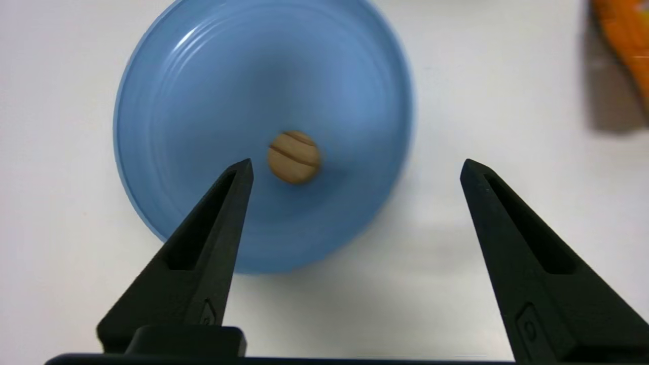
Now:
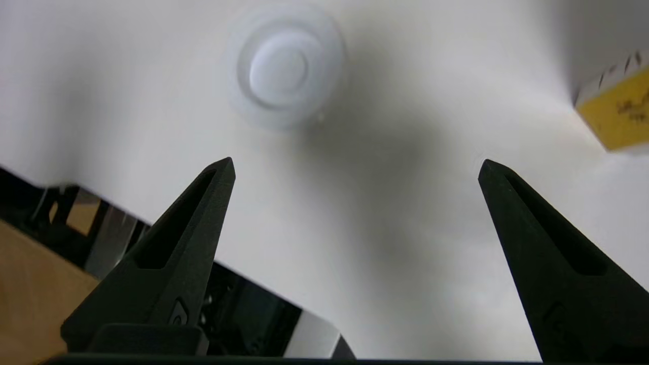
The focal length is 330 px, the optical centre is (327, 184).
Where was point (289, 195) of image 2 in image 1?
out of view
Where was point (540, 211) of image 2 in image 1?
on the gripper
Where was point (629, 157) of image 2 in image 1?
out of view
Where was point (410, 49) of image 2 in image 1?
out of view
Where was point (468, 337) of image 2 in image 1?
out of view
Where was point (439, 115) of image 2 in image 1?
out of view
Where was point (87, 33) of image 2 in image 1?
out of view
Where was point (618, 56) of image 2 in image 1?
out of view
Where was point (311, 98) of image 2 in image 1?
out of view
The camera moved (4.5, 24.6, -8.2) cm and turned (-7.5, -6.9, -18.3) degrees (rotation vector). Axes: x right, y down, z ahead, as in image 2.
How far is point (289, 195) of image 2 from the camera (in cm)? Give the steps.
Same point in image 1: out of view, so can't triangulate
Estimated depth ~ 29.3 cm
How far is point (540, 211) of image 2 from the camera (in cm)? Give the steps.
Same point in image 1: it moves with the camera, so can't triangulate
Estimated depth ~ 9.1 cm
